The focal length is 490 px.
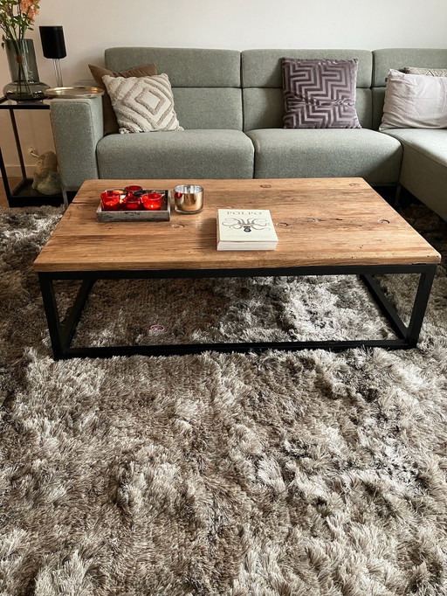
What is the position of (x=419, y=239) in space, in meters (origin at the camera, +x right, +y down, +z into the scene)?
(0.65, -0.19, 1.63)

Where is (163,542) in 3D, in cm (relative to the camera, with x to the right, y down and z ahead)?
(-13, 55, 109)

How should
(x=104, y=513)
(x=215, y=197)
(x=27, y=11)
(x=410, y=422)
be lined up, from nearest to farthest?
(x=104, y=513)
(x=410, y=422)
(x=215, y=197)
(x=27, y=11)

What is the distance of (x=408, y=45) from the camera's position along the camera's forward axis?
333 cm

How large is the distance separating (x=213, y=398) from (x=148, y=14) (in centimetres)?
266

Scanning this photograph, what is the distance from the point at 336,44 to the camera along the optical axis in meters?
3.28

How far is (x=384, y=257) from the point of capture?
1521 millimetres

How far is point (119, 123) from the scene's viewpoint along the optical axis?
2846 mm

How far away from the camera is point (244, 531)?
3.67 feet

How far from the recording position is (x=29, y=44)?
9.29 ft

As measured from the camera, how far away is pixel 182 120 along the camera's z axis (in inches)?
120

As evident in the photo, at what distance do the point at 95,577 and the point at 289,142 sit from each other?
229 centimetres

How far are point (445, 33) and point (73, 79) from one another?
253 cm

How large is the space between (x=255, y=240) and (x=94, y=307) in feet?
2.53

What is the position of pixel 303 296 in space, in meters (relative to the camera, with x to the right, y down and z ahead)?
(0.33, -0.01, 2.04)

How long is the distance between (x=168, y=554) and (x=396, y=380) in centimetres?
90

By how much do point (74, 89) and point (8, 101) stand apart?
385 millimetres

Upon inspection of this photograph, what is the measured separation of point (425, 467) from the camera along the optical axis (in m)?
1.29

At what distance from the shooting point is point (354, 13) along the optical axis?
3.20m

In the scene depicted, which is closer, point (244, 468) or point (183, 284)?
point (244, 468)

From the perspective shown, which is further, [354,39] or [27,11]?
[354,39]

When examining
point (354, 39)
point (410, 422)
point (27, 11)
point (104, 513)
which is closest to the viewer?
point (104, 513)

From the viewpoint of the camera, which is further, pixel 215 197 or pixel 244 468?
pixel 215 197
